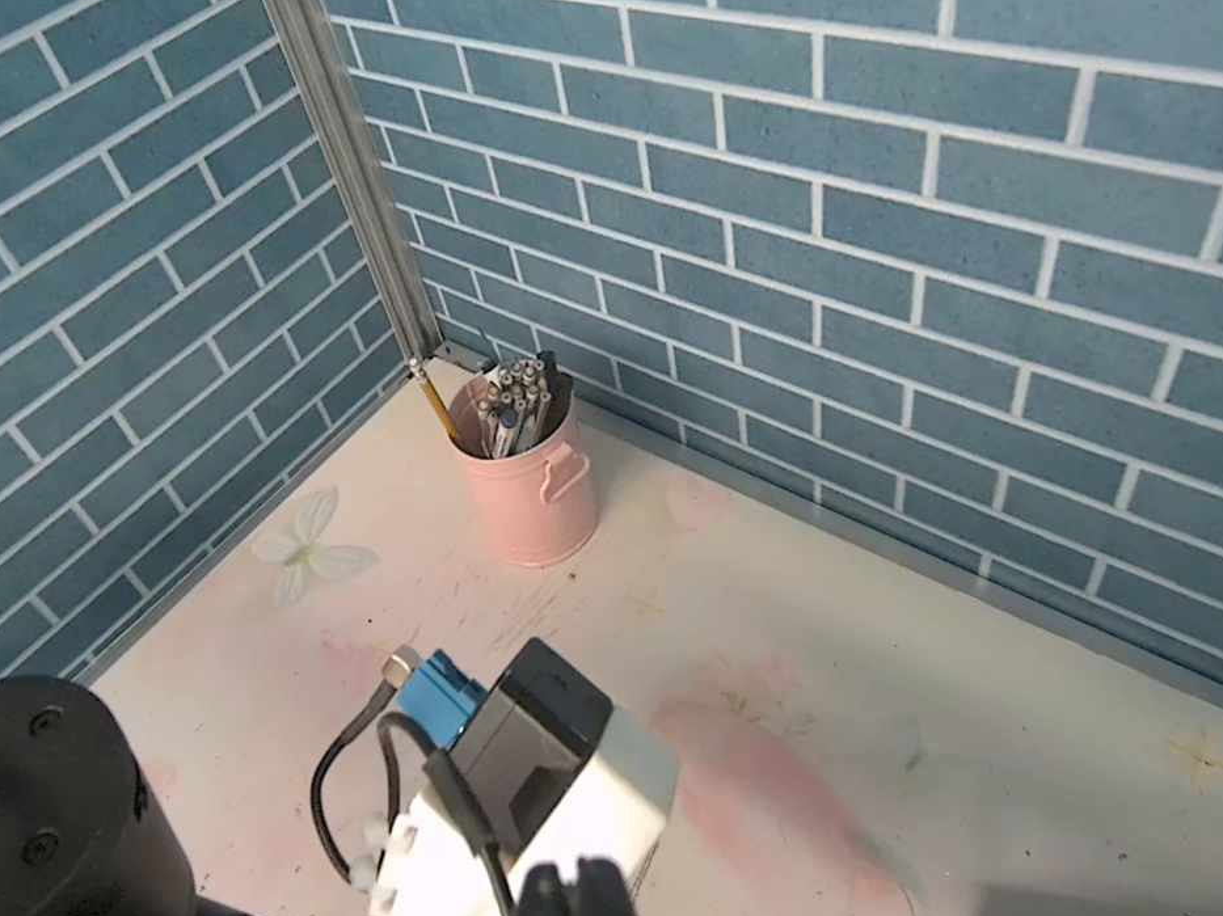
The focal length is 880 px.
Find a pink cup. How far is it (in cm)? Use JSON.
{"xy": [535, 499], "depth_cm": 62.5}
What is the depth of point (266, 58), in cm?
70.9
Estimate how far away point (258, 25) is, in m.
0.70
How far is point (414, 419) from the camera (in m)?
0.81
